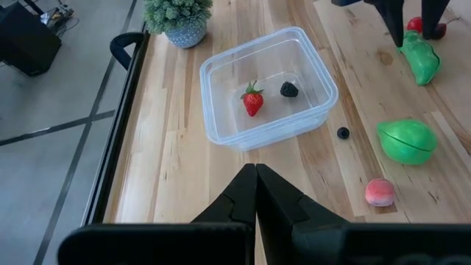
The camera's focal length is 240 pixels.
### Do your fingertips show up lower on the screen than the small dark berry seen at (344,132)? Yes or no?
Yes.

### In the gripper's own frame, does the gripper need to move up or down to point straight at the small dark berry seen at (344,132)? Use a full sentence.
For pointing at the small dark berry seen at (344,132), the required vertical shift in the end effector's frame is down.

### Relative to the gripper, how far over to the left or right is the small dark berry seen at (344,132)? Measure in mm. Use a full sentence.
Compared with the fingertips, the small dark berry seen at (344,132) sits off to the side by 127mm to the right.

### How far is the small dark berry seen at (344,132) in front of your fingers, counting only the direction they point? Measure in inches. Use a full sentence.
The axial distance from the jaws to the small dark berry seen at (344,132) is 7.6in.

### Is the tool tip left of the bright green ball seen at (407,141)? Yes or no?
yes

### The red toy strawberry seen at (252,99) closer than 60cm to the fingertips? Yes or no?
yes

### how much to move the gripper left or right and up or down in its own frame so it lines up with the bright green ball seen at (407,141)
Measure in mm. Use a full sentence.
The alignment correction needed for the bright green ball seen at (407,141) in the gripper's frame is 163mm to the right and 34mm down.

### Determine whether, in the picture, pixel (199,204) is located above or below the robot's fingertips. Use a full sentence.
In the picture, pixel (199,204) is below the robot's fingertips.

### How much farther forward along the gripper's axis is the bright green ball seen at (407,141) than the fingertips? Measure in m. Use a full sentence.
The along-axis distance from the fingertips to the bright green ball seen at (407,141) works out to 0.129m.

